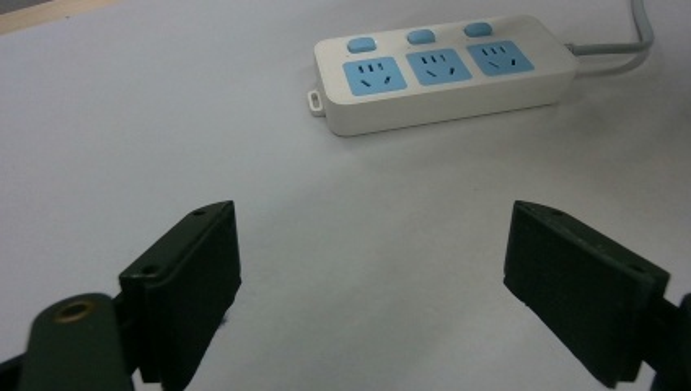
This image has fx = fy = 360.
**Question:** Along the viewing direction, how far away is the spot at <49, 183> (centimeters)? Just the number.
**Answer:** 21.0

**Question:** Which of the spot at <416, 241> and the spot at <387, 109> is the camera farther from?
**Answer:** spot at <387, 109>

**Question:** What distance is there between the spot at <468, 184> and the spot at <114, 359> (centimeters)? Just the number.
**Answer:** 18.8

**Question:** Please tell me the depth of the spot at <114, 359> as seen from the camera. In centimeters, please. Just the number.
**Answer:** 5.1

